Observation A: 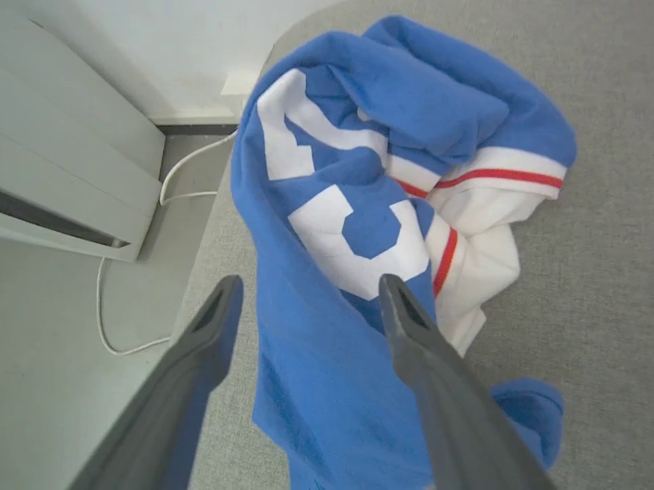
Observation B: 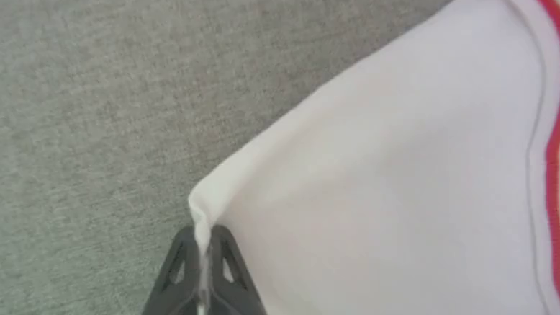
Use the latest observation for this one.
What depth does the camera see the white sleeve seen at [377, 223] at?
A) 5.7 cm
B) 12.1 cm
B
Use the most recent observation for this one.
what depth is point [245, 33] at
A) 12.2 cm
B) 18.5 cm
A
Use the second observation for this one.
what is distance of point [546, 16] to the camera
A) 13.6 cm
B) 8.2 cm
A
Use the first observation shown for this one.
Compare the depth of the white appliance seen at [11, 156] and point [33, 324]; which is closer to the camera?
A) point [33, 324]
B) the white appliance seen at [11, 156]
B
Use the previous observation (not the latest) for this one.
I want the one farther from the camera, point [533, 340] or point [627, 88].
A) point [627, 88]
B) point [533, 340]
A
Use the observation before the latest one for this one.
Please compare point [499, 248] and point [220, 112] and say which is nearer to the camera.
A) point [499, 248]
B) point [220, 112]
A
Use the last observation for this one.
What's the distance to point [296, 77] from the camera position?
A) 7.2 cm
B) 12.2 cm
B
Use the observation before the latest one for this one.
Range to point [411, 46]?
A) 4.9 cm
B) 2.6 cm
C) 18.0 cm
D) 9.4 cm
C
